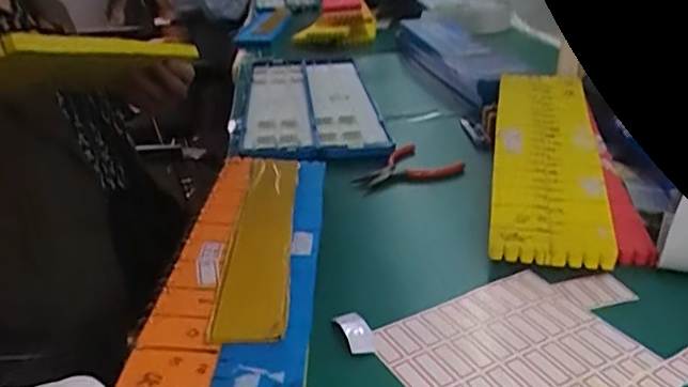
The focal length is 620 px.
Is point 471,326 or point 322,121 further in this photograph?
point 322,121

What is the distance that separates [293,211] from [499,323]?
0.613 feet

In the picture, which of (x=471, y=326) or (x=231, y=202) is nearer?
(x=471, y=326)

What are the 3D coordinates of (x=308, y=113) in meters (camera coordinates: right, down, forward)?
(-0.046, -0.102, 0.795)

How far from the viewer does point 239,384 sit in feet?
1.11

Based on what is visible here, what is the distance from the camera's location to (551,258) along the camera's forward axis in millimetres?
464

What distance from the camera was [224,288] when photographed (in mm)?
414

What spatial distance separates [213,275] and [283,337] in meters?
0.09

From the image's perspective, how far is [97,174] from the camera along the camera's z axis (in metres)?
0.74

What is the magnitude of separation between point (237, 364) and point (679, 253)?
0.33 meters

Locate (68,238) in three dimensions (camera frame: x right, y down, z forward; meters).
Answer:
(-0.350, 0.058, 0.789)

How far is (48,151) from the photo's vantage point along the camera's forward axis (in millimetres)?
644

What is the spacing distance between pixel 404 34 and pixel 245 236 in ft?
2.62

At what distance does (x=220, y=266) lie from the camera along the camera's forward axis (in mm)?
439

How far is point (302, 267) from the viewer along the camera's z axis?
17.73 inches

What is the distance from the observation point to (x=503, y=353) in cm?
39.4

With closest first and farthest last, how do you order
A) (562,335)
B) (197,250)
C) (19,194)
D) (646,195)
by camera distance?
(562,335) < (197,250) < (646,195) < (19,194)

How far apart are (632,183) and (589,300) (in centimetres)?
21.0

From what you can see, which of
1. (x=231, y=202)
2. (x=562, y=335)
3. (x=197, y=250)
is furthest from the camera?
(x=231, y=202)

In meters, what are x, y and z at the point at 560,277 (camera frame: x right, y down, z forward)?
(0.163, 0.063, 0.468)

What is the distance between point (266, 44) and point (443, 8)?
400 mm

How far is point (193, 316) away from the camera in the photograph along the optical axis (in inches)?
15.33

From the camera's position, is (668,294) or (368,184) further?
(368,184)
